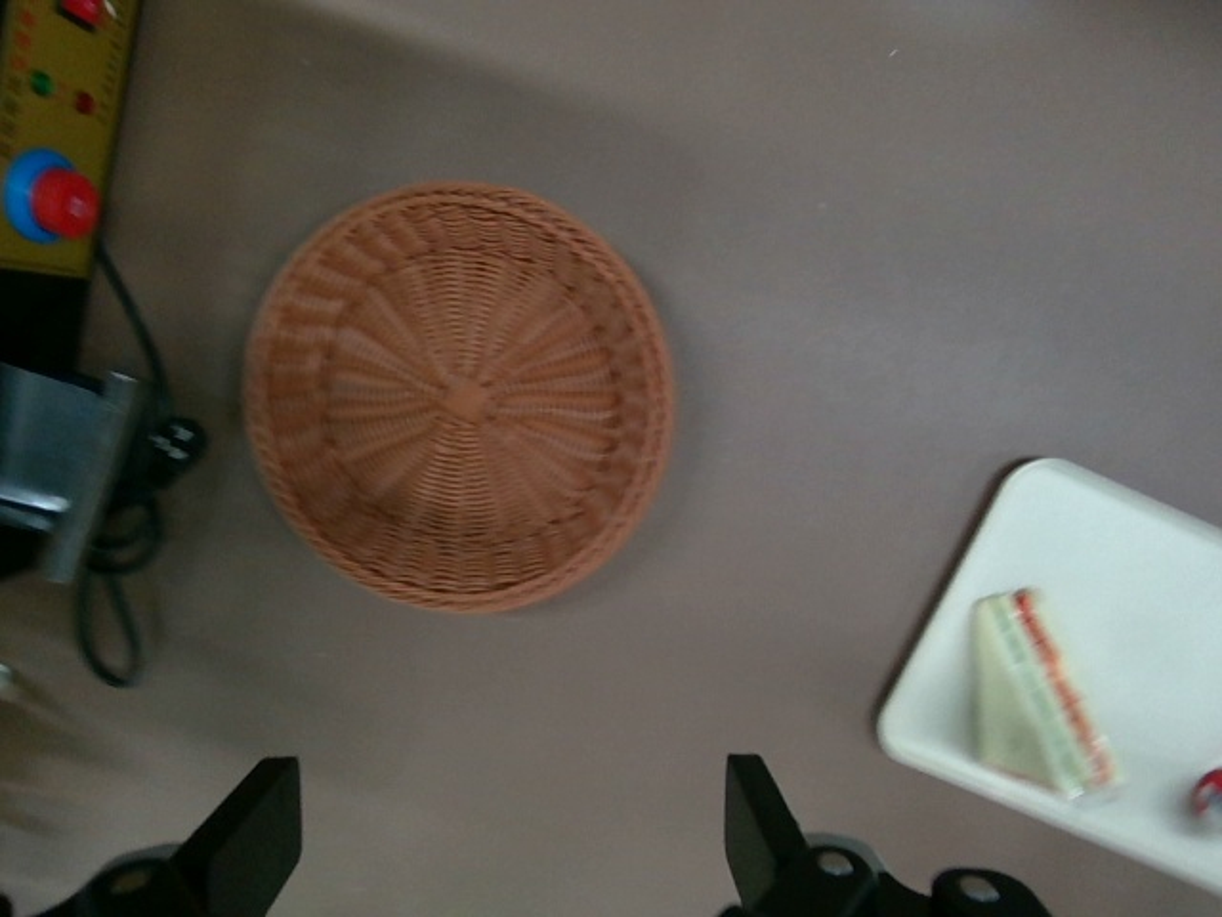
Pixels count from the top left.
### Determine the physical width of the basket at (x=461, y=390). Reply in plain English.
From the image, the width of the basket at (x=461, y=390) is estimated at 11.5 in.

